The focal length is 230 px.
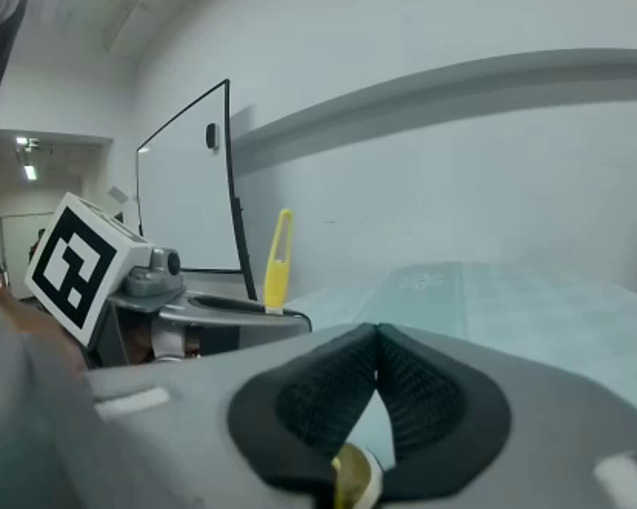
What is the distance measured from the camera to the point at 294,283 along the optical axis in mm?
1374

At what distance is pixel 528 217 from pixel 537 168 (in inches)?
7.98

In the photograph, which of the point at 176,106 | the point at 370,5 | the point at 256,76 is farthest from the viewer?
the point at 176,106

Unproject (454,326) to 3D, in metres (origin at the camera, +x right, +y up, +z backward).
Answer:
(0.286, -0.171, -0.451)

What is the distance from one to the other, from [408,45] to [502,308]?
0.95 metres

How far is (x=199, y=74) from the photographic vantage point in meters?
1.30

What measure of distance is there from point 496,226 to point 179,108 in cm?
217.2

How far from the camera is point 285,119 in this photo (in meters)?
0.99

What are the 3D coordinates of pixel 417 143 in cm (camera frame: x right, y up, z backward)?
(40.2, 45.8, -82.4)

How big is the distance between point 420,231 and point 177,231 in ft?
4.54

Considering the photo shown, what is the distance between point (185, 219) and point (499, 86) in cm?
170.8

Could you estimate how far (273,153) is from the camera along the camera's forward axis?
1245 millimetres

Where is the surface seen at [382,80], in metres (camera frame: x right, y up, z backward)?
(0.213, 0.649, -0.690)

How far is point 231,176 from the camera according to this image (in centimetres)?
103.2

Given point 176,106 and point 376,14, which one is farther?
point 176,106

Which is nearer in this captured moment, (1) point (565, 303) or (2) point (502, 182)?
(1) point (565, 303)

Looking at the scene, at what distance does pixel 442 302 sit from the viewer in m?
0.57

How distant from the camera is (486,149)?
2.227ft

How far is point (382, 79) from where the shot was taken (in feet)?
2.26

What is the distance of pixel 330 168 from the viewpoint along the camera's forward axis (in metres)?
1.07

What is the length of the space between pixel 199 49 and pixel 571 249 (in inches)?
99.84

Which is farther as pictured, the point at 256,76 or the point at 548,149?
the point at 256,76

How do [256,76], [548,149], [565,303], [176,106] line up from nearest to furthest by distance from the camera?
[565,303] < [548,149] < [256,76] < [176,106]
